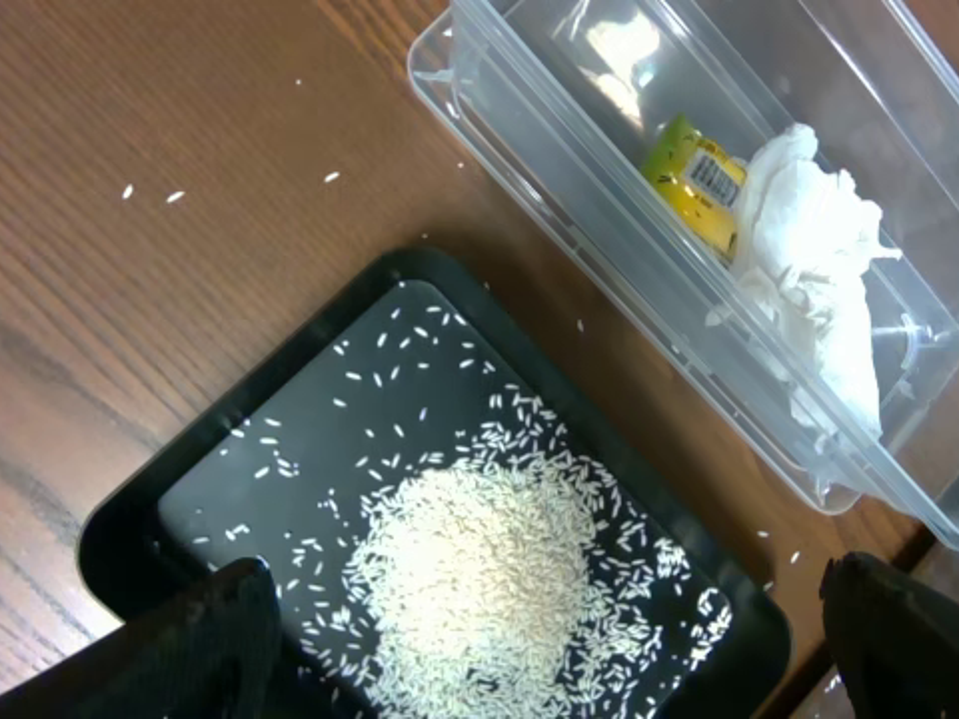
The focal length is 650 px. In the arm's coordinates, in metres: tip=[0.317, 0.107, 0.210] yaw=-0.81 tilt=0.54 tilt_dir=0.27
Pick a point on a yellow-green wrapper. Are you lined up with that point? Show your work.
Yellow-green wrapper: at (696, 178)
Going straight down, the gripper lands at: (416, 438)
Gap right in the image ≈ 0.126 m
Gap up in the image ≈ 0.125 m
Image right, in the arm's axes = (cos(yaw), sin(yaw)) = (cos(-0.81), sin(-0.81)) = (0.689, -0.724)
Image up, in the arm's axes = (-sin(yaw), cos(yaw)) = (0.724, 0.689)
Move = gap right · image right + gap up · image up = 0.126 · (0.689, -0.724) + 0.125 · (0.724, 0.689) = (0.177, -0.005) m
New position = tip + move = (0.317, 0.107) + (0.177, -0.005) = (0.494, 0.102) m
Distance to move = √(0.177² + (-0.005)²) = 0.177 m
Lined up (within 0.02 m)? 0.177 ≥ 0.02, so no
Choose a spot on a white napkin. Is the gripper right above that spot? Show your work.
White napkin: at (812, 252)
Going straight down, the gripper lands at: (416, 438)
Gap right in the image ≈ 0.177 m
Gap up in the image ≈ 0.090 m
Image right, in the arm's axes = (cos(yaw), sin(yaw)) = (cos(-0.81), sin(-0.81)) = (0.689, -0.724)
Image up, in the arm's axes = (-sin(yaw), cos(yaw)) = (0.724, 0.689)
Move = gap right · image right + gap up · image up = 0.177 · (0.689, -0.724) + 0.090 · (0.724, 0.689) = (0.187, -0.066) m
New position = tip + move = (0.317, 0.107) + (0.187, -0.066) = (0.504, 0.041) m
Distance to move = √(0.187² + (-0.066)²) = 0.198 m
Lined up (within 0.02 m)? 0.198 ≥ 0.02, so no
